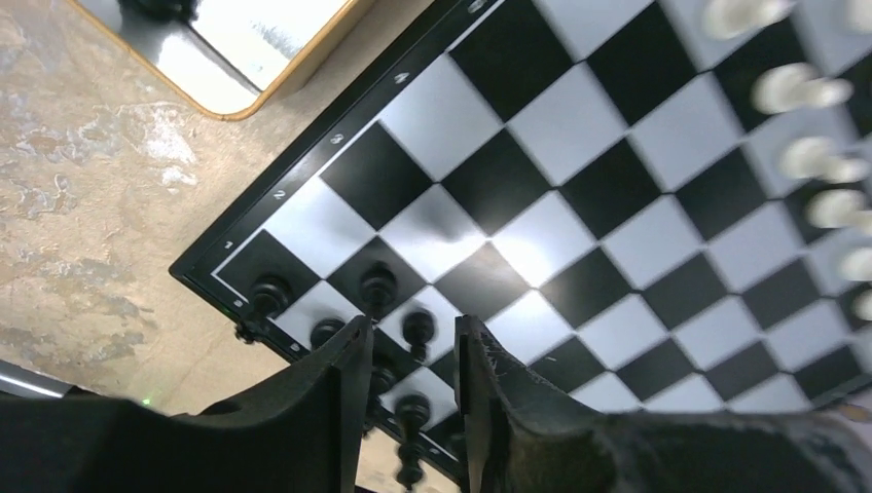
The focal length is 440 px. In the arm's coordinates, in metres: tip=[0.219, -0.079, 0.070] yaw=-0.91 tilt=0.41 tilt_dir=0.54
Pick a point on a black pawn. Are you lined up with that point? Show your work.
Black pawn: pixel (419, 326)
Where the gripper would land: (418, 272)
Gap right in the picture ≈ 0.000 m
Gap up in the picture ≈ -0.024 m
Picture right, in the arm's axes = (cos(yaw), sin(yaw)) = (cos(-0.91), sin(-0.91)) = (0.614, -0.790)
Picture up, in the arm's axes = (-sin(yaw), cos(yaw)) = (0.790, 0.614)
Move = gap right × picture right + gap up × picture up = 0.000 × (0.614, -0.790) + (-0.024) × (0.790, 0.614) = (-0.019, -0.015) m
Goal = tip + move = (0.219, -0.079) + (-0.019, -0.015) = (0.200, -0.094) m
Distance to move = √((-0.019)² + (-0.015)²) = 0.024 m
Lined up (within 0.02 m)? 0.024 ≥ 0.02, so no
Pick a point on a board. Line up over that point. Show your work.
Board: pixel (537, 163)
Where the gripper would land: (418, 272)
Gap right in the picture ≈ 0.045 m
Gap up in the picture ≈ 0.046 m
Picture right, in the arm's axes = (cos(yaw), sin(yaw)) = (cos(-0.91), sin(-0.91)) = (0.614, -0.790)
Picture up, in the arm's axes = (-sin(yaw), cos(yaw)) = (0.790, 0.614)
Move = gap right × picture right + gap up × picture up = 0.045 × (0.614, -0.790) + 0.046 × (0.790, 0.614) = (0.064, -0.007) m
Goal = tip + move = (0.219, -0.079) + (0.064, -0.007) = (0.283, -0.086) m
Distance to move = √(0.064² + (-0.007)²) = 0.064 m
Lined up before the move (within 0.02 m)? 0.064 ≥ 0.02, so no
